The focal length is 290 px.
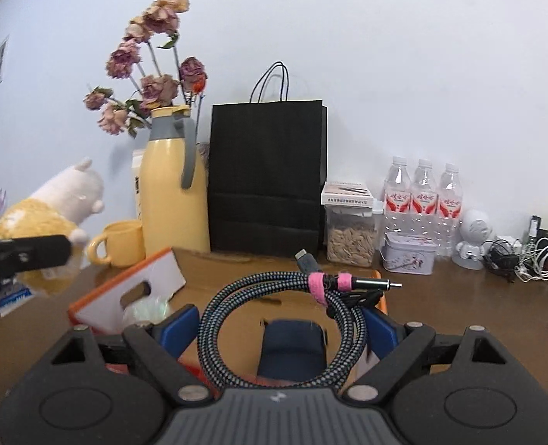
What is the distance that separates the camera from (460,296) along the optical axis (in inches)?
16.78

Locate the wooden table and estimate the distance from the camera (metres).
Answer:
(452, 309), 0.386 metres

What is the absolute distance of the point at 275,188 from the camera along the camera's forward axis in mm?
590

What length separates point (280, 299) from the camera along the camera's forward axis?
0.42 metres

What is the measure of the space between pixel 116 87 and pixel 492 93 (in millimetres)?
1076

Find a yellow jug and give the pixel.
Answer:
[173, 201]

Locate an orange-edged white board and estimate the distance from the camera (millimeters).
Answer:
[133,282], 357 millimeters

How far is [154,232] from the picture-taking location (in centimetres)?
51.9

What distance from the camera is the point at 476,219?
1.714 ft

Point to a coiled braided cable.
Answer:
(216,302)

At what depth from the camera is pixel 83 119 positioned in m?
0.84

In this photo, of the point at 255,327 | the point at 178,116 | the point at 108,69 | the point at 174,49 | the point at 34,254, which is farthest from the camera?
the point at 174,49

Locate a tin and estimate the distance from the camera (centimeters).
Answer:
[408,257], 51.8 centimeters

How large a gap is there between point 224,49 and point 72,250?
692 mm

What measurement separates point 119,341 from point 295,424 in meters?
0.07

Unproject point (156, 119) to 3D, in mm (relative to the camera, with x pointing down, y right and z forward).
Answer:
(-198, -223, 492)

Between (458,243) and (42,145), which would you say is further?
(42,145)

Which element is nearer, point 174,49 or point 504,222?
point 504,222

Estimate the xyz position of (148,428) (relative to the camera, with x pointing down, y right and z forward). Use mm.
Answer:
(38, -24, 39)

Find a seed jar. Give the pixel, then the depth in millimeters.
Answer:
(350,240), 551 millimeters

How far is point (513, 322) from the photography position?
0.32 metres

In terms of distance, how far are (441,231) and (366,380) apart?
61.5 cm

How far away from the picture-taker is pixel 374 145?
2.012 feet
